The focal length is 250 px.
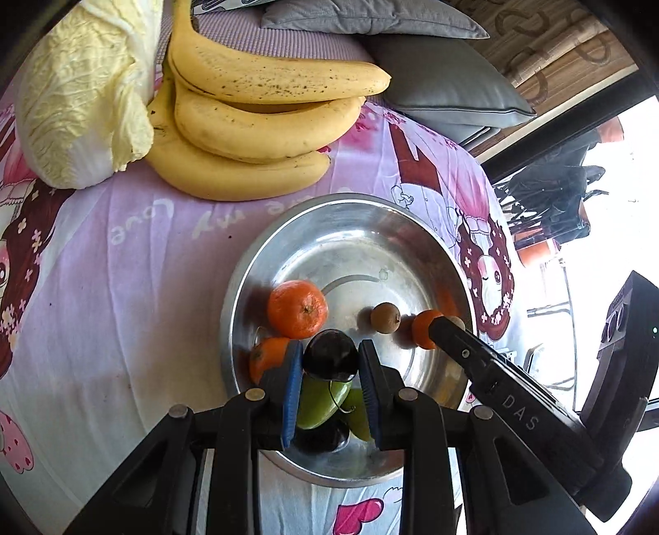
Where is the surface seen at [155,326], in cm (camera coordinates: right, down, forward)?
(-11.5, 2.9, 13.8)

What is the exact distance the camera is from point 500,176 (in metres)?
0.707

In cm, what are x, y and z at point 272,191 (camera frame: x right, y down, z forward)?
(-4.6, -7.4, 19.1)

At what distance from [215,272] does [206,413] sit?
0.115 m

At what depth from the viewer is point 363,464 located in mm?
163

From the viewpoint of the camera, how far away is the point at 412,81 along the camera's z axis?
1.010 ft

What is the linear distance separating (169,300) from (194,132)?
113mm

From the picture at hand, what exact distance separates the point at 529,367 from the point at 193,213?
1.324 ft

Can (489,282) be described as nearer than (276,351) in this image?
No

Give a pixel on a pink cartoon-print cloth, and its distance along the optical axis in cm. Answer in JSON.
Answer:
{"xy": [124, 255], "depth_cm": 13.5}

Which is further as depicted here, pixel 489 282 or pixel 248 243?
pixel 489 282

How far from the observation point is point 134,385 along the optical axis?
121mm

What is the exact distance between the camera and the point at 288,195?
20.8cm

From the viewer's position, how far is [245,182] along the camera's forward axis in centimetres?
17.2

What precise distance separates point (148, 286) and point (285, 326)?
100mm

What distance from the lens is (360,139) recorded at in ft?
0.872

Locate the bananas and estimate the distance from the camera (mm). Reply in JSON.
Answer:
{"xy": [255, 124], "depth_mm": 140}

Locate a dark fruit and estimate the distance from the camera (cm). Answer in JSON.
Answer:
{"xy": [330, 356], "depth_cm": 11.4}

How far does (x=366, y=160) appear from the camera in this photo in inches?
10.23

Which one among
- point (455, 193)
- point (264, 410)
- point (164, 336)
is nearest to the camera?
point (264, 410)
